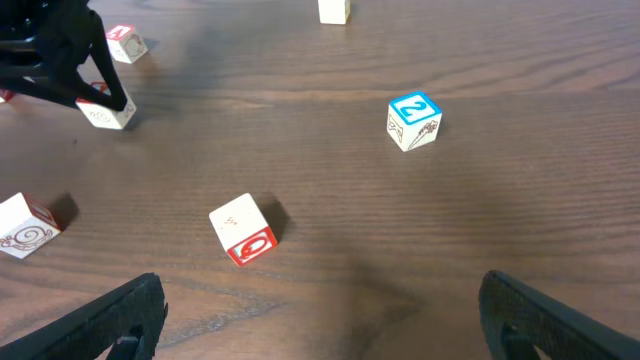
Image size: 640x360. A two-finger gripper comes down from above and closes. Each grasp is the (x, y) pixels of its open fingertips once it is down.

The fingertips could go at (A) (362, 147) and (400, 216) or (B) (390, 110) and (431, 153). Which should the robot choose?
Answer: B

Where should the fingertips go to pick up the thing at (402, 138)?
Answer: [[362, 131], [462, 133]]

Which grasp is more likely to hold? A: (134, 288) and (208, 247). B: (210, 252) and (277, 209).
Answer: B

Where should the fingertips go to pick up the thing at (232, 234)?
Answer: [[212, 254], [280, 215]]

